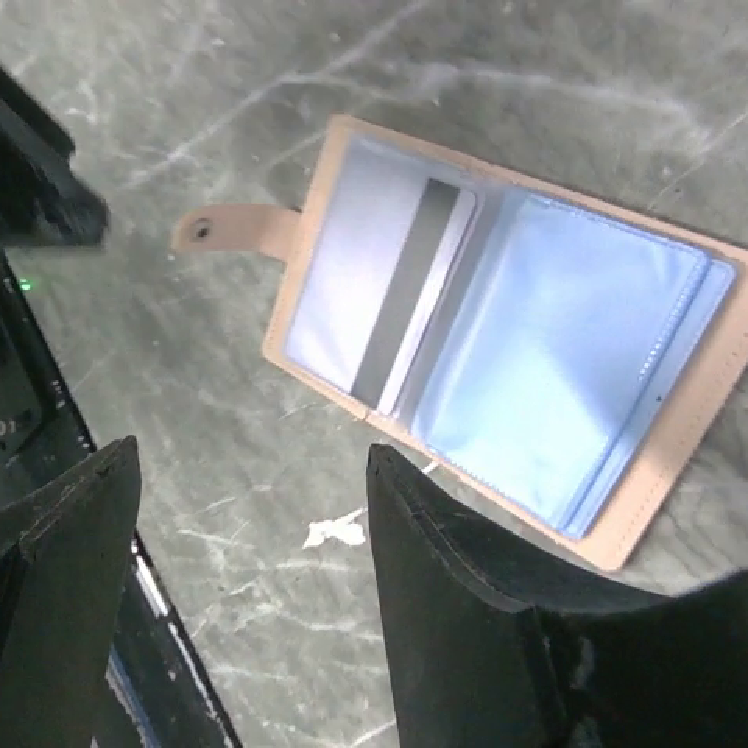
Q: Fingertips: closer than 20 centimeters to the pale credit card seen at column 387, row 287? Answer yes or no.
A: Yes.
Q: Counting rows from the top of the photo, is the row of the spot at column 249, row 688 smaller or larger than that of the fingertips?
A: Larger.
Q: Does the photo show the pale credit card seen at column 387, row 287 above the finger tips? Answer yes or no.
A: Yes.
